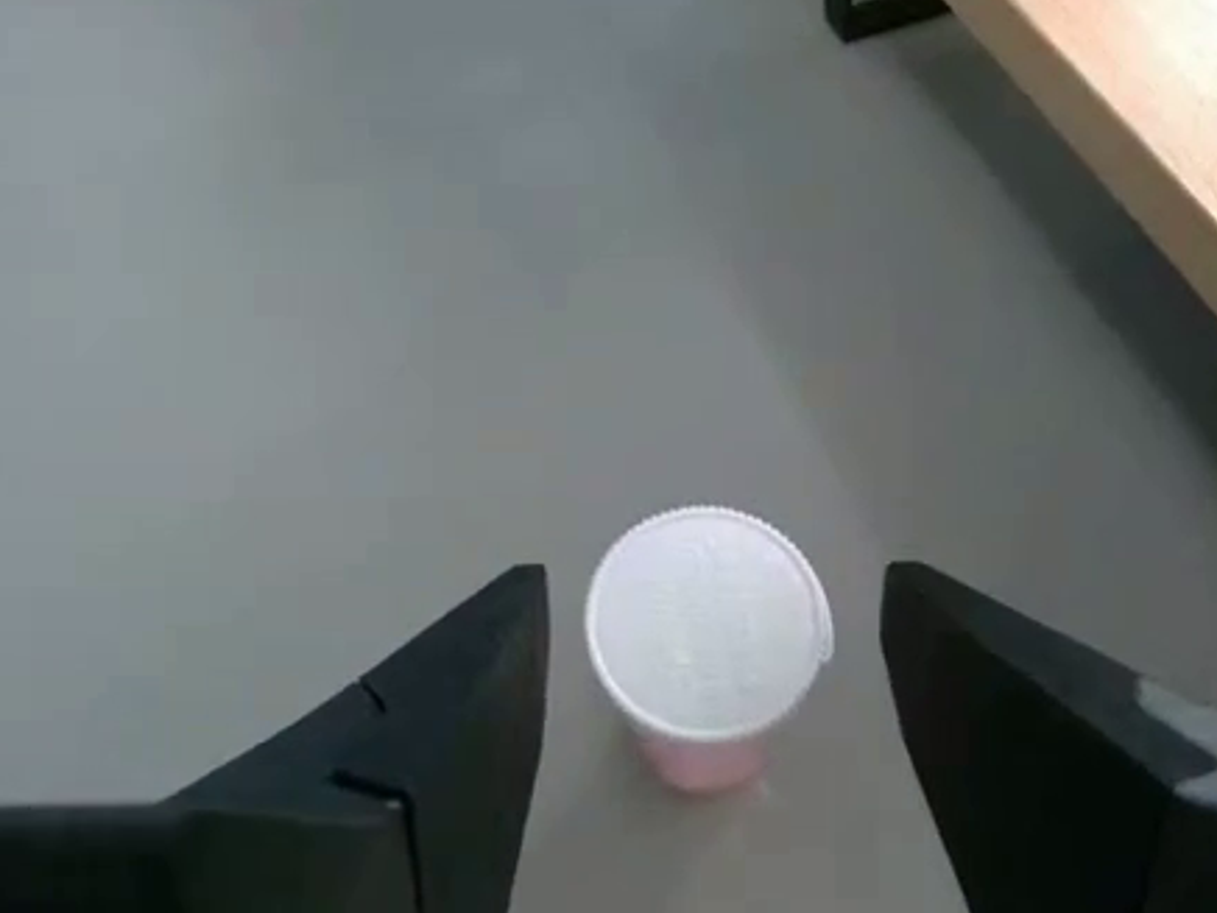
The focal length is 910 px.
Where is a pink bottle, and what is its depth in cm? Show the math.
Location: (707, 646)
Edges: (643, 523), (770, 727)
Size in pixels = √((770 − 643)² + (727 − 523)²) = 240 px
True size ≈ 2.6 cm
Depth = focal length × true size ÷ size in pixels = 910 × 2.6 ÷ 240 = 9.9 cm
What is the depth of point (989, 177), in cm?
20.4
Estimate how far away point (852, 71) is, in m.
0.22
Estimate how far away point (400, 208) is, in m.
0.21
